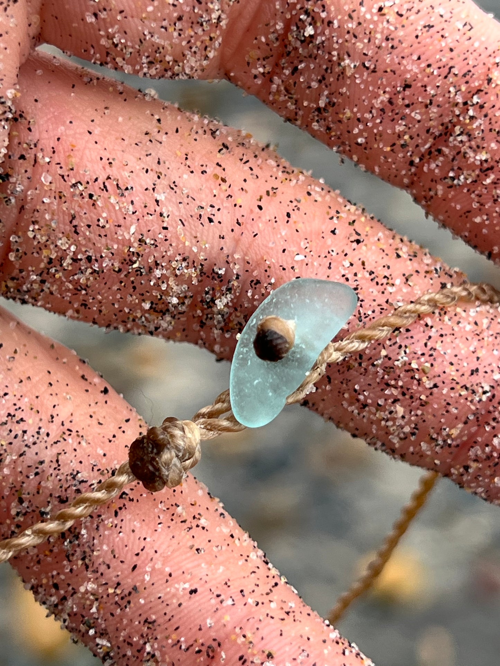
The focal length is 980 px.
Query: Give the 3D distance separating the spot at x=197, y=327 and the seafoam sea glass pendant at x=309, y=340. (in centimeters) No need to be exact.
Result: 2 cm.
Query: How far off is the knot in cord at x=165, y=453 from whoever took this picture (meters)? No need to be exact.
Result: 0.09 m.
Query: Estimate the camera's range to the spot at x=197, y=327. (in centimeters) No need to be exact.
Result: 10 cm.
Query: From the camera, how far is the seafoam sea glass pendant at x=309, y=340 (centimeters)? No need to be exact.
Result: 9 cm.
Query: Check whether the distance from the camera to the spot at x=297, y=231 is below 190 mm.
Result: Yes.
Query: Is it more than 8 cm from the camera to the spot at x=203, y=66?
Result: Yes.
